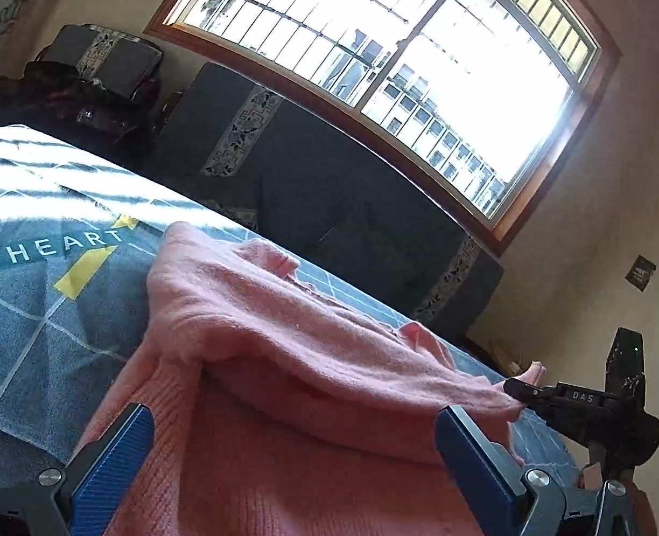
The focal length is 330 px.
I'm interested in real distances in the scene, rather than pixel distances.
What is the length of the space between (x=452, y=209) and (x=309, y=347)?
148.8 centimetres

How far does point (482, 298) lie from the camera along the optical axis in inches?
58.13

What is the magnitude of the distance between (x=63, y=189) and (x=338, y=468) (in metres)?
0.349

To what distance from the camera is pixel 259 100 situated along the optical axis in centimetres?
109.3

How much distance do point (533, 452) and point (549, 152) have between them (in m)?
1.742

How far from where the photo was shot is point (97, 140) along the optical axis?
0.586m

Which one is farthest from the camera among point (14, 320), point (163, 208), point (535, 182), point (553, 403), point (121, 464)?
point (535, 182)

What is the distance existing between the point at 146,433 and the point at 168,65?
1482 mm

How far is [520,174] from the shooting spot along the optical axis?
1.642m

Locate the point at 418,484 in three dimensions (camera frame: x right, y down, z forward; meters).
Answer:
(0.072, 0.158, 0.205)

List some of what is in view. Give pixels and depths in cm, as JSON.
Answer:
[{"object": "small sweater", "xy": [292, 429], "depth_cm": 18.1}]

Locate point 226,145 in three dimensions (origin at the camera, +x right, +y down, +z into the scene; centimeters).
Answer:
(-35.9, -45.3, 110.4)

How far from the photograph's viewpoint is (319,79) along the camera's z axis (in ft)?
4.700

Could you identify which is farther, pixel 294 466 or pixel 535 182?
pixel 535 182

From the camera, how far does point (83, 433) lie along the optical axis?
10.2 cm

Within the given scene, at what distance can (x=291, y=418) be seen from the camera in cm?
17.6

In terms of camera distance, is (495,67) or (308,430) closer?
(308,430)

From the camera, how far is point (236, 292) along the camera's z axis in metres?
0.197
